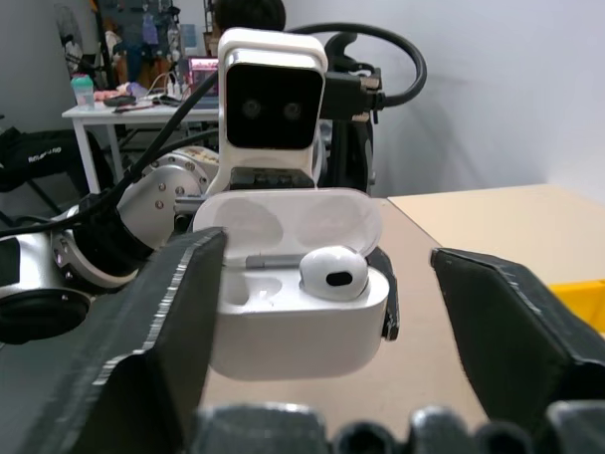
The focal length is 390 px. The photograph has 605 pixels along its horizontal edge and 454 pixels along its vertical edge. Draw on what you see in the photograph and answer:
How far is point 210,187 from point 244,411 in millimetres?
155

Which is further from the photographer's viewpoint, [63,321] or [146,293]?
[63,321]

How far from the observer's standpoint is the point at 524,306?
6.6cm

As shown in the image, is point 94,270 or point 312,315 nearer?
point 312,315

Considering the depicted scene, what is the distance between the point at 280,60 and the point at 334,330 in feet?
0.349

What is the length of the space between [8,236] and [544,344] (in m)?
0.320

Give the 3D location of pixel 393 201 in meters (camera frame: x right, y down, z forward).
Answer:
(0.170, -0.047, 0.732)

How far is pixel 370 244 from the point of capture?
0.125 m

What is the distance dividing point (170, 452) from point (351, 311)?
0.174 ft

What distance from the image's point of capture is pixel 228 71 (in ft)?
0.498

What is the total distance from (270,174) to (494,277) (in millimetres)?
124

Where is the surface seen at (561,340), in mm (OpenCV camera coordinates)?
(40, 17, 60)

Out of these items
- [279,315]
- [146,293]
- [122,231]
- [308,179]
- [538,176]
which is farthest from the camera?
[538,176]

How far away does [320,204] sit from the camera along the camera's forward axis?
13.1 centimetres

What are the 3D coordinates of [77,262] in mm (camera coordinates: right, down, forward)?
(-153, 24, 266)

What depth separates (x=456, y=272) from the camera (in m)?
0.091

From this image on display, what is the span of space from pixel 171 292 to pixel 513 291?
60 mm

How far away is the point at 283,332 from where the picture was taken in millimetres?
104

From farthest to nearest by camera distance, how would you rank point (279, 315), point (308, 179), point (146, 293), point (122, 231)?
point (122, 231)
point (308, 179)
point (279, 315)
point (146, 293)

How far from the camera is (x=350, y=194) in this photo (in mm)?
131

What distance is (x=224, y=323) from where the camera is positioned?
0.102 m

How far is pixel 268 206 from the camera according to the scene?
0.132 m

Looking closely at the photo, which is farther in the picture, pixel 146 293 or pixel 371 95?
pixel 371 95
